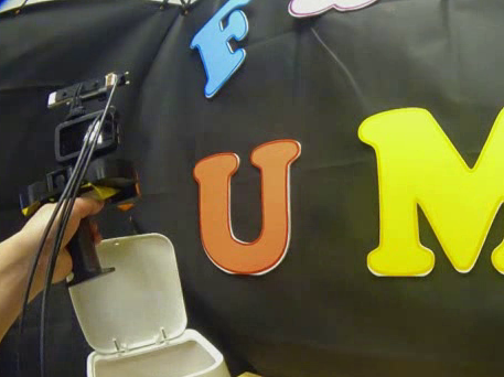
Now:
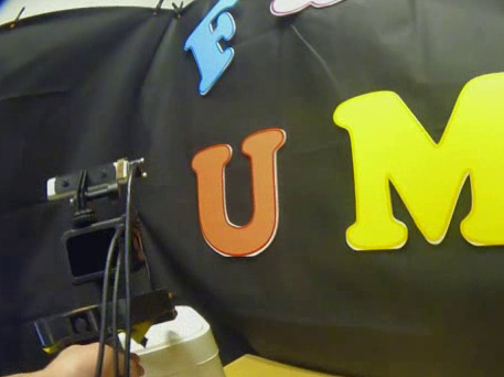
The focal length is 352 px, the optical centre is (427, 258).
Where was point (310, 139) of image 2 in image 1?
[328, 153]
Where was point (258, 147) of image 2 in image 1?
[269, 158]
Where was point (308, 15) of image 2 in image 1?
[330, 19]
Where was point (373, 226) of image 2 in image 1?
[397, 251]
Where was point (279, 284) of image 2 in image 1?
[288, 306]
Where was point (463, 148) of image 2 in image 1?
[498, 174]
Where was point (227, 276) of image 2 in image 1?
[230, 293]
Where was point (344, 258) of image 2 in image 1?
[362, 282]
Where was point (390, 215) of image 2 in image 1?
[417, 240]
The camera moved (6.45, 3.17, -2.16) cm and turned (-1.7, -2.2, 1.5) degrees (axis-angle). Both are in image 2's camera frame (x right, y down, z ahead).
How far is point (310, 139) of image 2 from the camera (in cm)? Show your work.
Match in image 1: (328, 153)
Lens distortion: too large to triangulate
Depth by eye ≈ 61.4 cm
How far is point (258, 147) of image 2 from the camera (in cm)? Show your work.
Match in image 1: (269, 158)
Lens distortion: too large to triangulate
Depth by eye ≈ 65.8 cm
